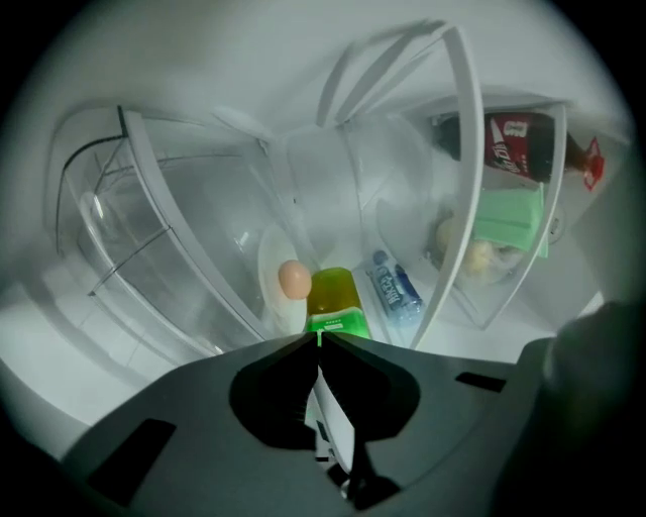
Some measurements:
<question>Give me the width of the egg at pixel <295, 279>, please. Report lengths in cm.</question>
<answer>About 4.3 centimetres, judging by the image.</answer>
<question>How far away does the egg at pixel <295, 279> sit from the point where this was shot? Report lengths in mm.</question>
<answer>Looks like 194 millimetres.</answer>
